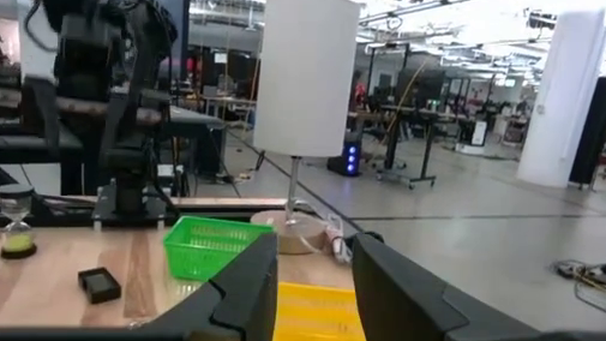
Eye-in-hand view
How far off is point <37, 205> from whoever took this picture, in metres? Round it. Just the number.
0.63
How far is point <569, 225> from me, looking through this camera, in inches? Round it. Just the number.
168
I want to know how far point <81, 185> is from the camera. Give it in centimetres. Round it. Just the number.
112
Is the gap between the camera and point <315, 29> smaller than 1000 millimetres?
Yes.
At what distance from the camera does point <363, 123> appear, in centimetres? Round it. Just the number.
552
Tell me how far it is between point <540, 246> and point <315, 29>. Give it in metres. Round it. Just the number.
3.66
